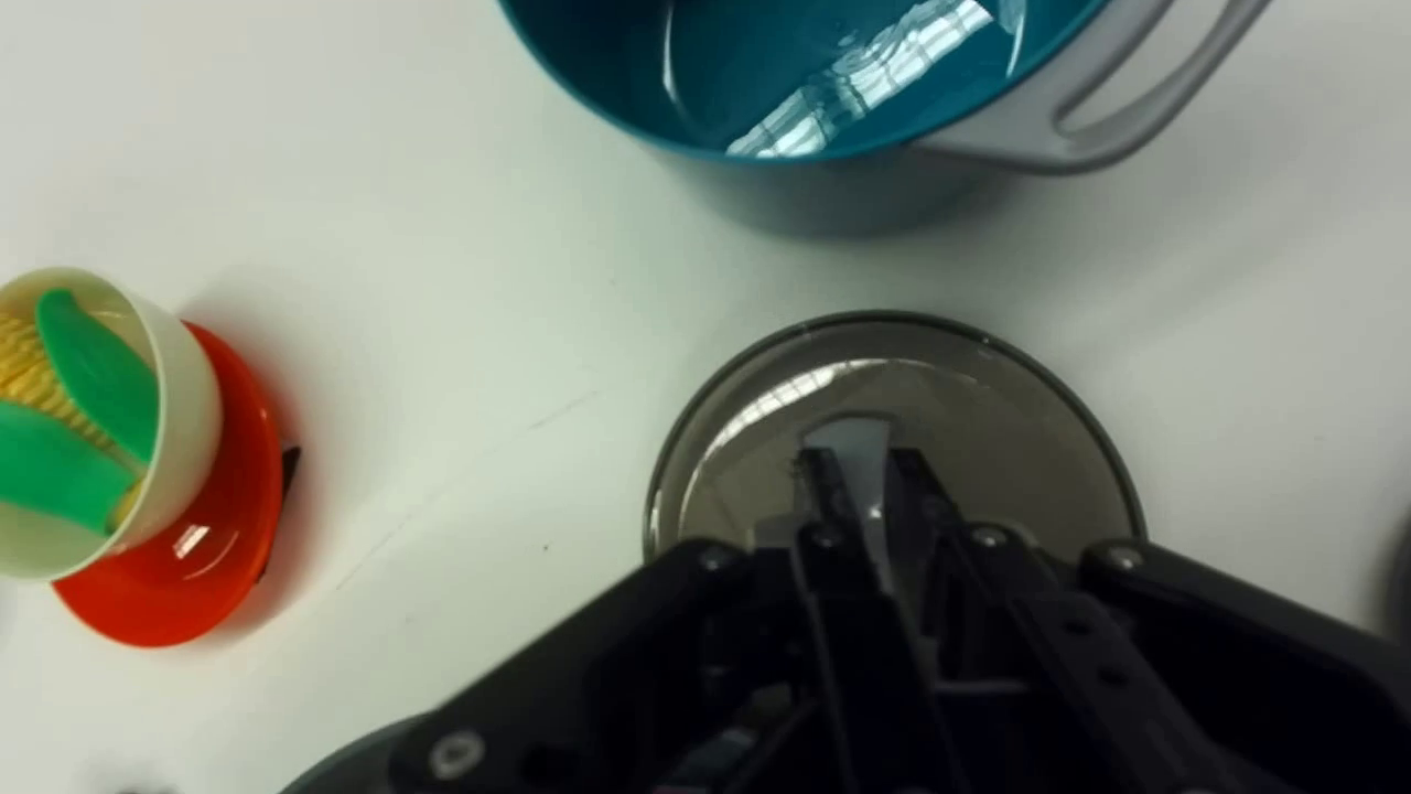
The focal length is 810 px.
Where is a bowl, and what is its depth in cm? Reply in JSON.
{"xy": [51, 547], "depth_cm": 20.2}
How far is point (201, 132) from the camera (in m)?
0.25
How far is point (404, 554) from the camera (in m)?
0.23
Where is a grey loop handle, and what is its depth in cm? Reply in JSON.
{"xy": [1011, 133], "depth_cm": 11.7}
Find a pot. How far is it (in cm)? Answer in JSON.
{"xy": [835, 108], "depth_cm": 19.9}
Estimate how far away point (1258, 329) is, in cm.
17.8
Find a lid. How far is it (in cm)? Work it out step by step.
Position in the image: (869, 382)
Edges: (672, 430), (1115, 452)
Span in the image = sqrt((1115 - 672)**2 + (452 - 430)**2) = 444 px
Real span ~ 10.0 cm
Distance = focal length * real span / span in the image = 810 * 10.0 / 444 = 18.2 cm
